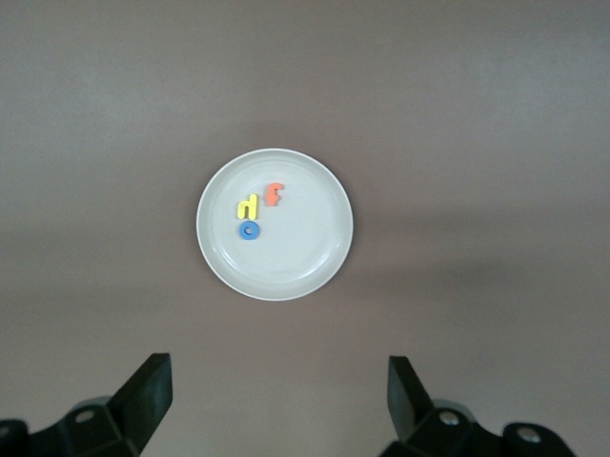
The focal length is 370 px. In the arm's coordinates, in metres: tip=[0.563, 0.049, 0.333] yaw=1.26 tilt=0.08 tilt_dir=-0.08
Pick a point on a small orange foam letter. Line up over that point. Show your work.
Small orange foam letter: pixel (272, 197)
Where the gripper would land: (292, 227)
Offset right in the picture ≈ -0.025 m
Offset up in the picture ≈ 0.040 m
Picture right, in the arm's axes = (cos(yaw), sin(yaw)) = (cos(1.26), sin(1.26)) = (0.306, 0.952)
Picture up, in the arm's axes = (-sin(yaw), cos(yaw)) = (-0.952, 0.306)
Move = offset right × picture right + offset up × picture up = -0.025 × (0.306, 0.952) + 0.040 × (-0.952, 0.306) = (-0.046, -0.012) m
Goal = tip + move = (0.563, 0.049) + (-0.046, -0.012) = (0.517, 0.037) m
Distance to move = √((-0.046)² + (-0.012)²) = 0.048 m
Lined up before moving (within 0.02 m)? 0.048 ≥ 0.02, so no
